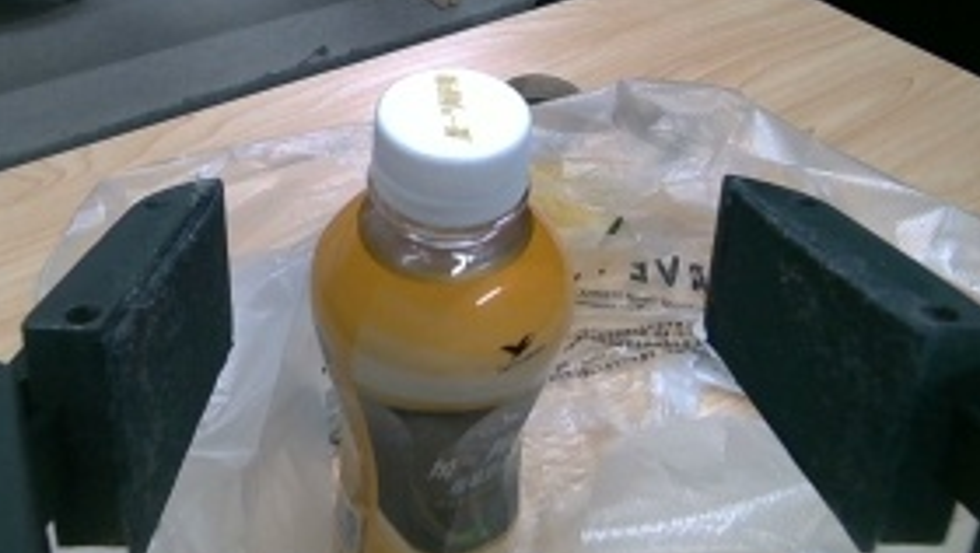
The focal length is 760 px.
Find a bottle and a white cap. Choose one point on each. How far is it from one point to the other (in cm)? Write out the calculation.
Bottle: at (439, 285), depth ≈ 14.8 cm
White cap: at (449, 141), depth ≈ 13.5 cm
Difference in the image plane ≈ 2.7 cm
Depth difference = 14.8 − 13.5 = 1.3 cm
Straight-line distance = √(difference in the image plane² + depth difference²) = √(2.7² + 1.3²) = 3.0 cm
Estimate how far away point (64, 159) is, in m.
0.39
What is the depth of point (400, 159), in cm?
13.7
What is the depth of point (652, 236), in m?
0.30
